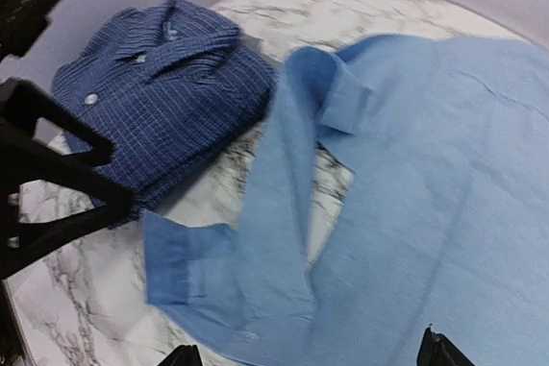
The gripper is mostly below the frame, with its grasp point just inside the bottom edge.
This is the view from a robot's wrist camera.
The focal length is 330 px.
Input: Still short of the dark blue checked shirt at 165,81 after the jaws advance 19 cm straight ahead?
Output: Yes
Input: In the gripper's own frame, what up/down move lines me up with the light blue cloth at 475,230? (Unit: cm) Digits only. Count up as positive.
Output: -4.5
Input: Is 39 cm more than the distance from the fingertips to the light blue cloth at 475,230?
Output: Yes
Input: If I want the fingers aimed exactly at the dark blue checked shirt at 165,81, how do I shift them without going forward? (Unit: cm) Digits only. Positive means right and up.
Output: [-13.5, 6.0]
